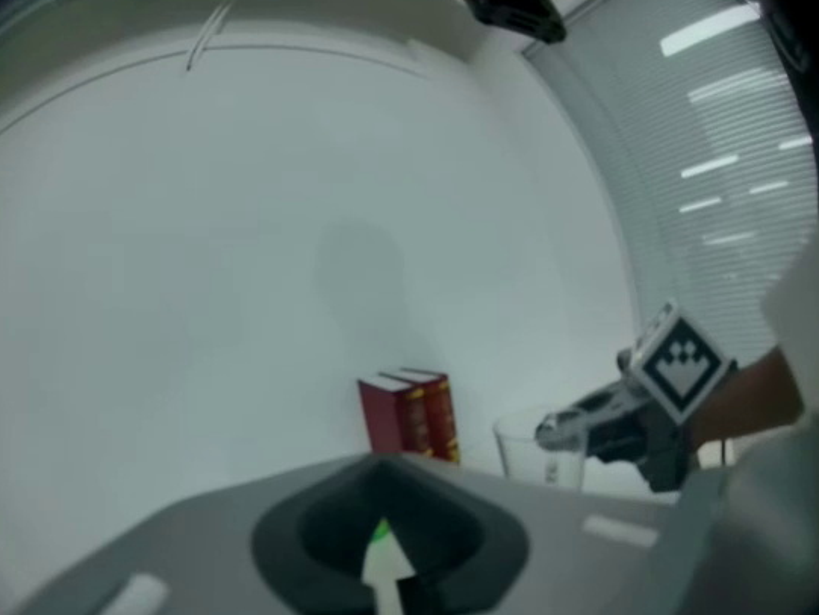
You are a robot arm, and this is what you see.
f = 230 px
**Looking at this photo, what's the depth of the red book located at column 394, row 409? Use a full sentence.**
The estimated depth of the red book located at column 394, row 409 from the camera is 31.3 centimetres.

